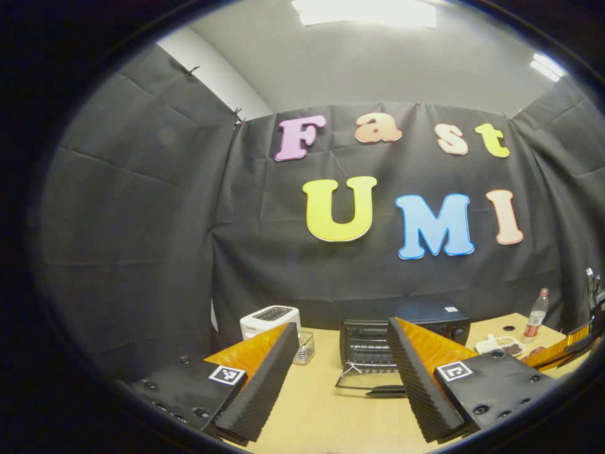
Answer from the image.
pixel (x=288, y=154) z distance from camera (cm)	106.7
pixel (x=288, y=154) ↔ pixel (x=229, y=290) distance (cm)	89.0
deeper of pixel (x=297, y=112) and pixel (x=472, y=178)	pixel (x=297, y=112)
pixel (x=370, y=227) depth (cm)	83.4
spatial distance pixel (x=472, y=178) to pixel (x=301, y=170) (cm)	88.8
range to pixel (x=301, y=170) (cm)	101.0
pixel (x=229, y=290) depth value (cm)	97.1
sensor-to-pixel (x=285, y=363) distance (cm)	10.3
